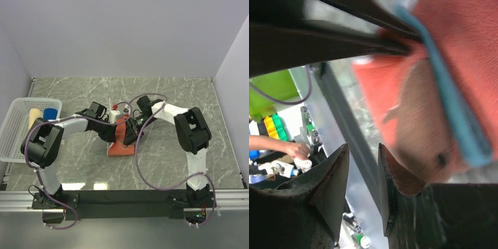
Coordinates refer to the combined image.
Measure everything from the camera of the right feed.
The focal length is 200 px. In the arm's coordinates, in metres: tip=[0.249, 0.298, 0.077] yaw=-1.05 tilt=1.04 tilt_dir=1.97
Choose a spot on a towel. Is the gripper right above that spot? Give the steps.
Towel: pixel (491, 62)
Where the gripper would land: (431, 117)
Error right in the image ≈ 0.028 m
Error up in the image ≈ 0.063 m
Image right, in the arm's axes = (cos(yaw), sin(yaw)) = (cos(-1.05), sin(-1.05)) = (0.498, -0.867)
Image up, in the arm's axes = (-sin(yaw), cos(yaw)) = (0.867, 0.498)
Move = error right × image right + error up × image up = 0.028 × (0.498, -0.867) + 0.063 × (0.867, 0.498) = (0.069, 0.007) m
Target = tip + move = (0.249, 0.298) + (0.069, 0.007) = (0.318, 0.305) m
Length of the move = √(0.069² + 0.007²) = 0.069 m
Lined up (within 0.02 m)? 0.069 ≥ 0.02, so no
